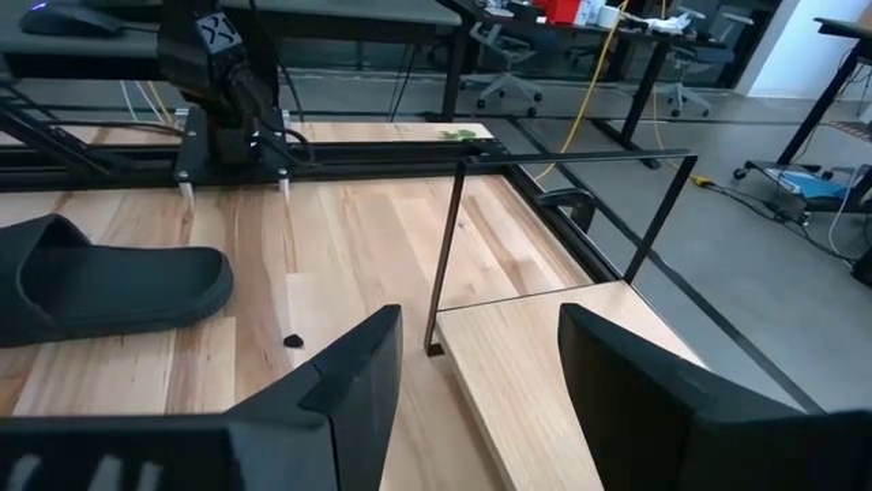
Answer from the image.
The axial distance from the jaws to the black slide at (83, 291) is 0.21 m.
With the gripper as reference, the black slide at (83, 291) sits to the left.
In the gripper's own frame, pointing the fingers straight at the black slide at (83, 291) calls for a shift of 0.29 m to the left and 0.10 m down.
